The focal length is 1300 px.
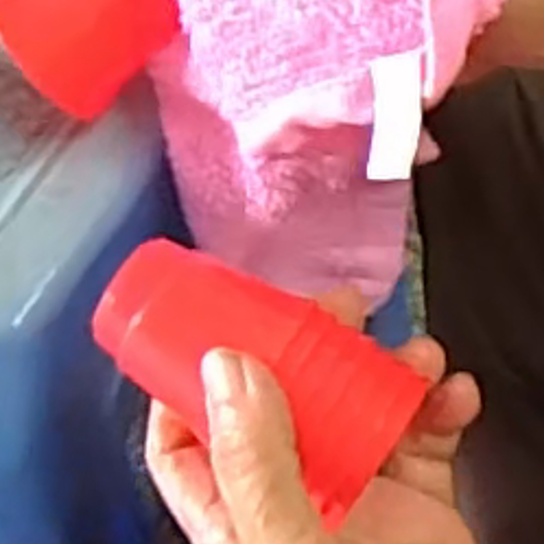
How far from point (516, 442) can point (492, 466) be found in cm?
1.7

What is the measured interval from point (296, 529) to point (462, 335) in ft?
0.63

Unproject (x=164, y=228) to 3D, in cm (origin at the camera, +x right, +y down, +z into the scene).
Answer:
(-3.7, -1.5, 44.8)

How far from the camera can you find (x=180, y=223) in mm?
450

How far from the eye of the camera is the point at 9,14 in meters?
0.42

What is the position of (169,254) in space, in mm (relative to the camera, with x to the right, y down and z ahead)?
(-29, -5, 371)

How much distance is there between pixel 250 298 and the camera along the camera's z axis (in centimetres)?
36.4

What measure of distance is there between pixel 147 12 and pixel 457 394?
0.492 ft

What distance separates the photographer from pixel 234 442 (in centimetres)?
33.0

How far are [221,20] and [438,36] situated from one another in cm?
7.0

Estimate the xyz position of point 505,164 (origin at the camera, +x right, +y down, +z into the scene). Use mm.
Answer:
(81, -37, 454)

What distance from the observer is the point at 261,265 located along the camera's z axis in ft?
1.50

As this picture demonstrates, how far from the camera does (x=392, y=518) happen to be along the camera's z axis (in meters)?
0.38

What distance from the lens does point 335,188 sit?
42.8 cm

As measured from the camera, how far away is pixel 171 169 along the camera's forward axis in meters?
0.45

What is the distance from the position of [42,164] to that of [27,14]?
2.02 inches

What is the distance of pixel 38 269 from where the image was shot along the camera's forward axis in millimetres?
422
